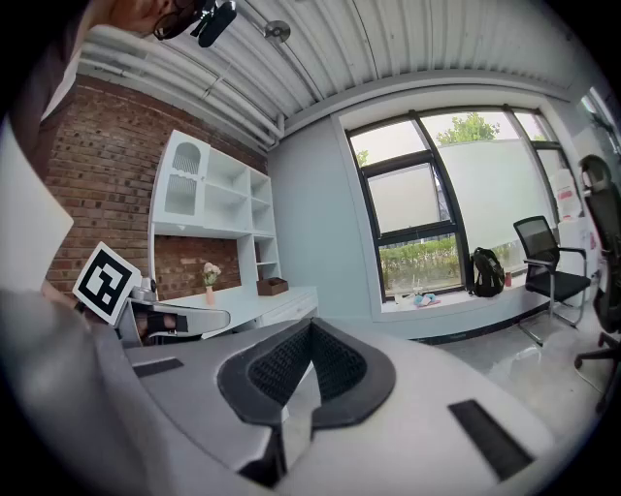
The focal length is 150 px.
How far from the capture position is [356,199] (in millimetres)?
1366

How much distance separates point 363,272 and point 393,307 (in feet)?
1.54

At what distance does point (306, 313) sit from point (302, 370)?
98.1 centimetres

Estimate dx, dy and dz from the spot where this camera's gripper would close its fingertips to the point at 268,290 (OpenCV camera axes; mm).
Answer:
(-309, 268, 928)

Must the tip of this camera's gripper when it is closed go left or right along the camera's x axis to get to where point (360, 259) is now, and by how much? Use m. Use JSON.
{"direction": "right", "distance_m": 0.469}

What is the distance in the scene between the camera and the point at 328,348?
8.3cm

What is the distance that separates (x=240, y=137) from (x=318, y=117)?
1039 mm

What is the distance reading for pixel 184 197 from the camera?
0.70 meters

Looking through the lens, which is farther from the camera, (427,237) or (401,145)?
(401,145)

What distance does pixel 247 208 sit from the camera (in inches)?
46.11

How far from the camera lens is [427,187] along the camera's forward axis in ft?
4.32

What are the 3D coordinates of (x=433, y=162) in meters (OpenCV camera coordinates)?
(1.383, -0.959, 1.240)

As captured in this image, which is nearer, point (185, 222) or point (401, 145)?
point (185, 222)

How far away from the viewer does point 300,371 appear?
88mm

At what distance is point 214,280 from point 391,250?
65.59 inches

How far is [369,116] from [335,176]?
105.5cm

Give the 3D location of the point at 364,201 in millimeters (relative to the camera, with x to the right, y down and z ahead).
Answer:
(513, -432, 1338)

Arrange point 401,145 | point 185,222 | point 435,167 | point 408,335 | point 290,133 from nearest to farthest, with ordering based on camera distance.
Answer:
1. point 185,222
2. point 408,335
3. point 435,167
4. point 401,145
5. point 290,133

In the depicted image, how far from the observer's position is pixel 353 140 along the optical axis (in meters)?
1.69

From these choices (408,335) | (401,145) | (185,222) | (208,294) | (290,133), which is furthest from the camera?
(290,133)

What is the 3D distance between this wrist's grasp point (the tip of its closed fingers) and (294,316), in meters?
0.87

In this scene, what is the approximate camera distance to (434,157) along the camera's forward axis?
120.3 centimetres

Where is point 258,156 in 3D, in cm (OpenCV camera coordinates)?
(-74.9, -128.9, 183.5)

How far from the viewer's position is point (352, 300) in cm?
134.5

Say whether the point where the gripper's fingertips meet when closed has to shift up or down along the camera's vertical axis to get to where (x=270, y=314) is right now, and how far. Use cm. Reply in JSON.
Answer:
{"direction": "down", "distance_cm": 29.7}

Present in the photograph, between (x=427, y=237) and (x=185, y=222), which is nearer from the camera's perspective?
(x=185, y=222)

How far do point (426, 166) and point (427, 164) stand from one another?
0.104 ft
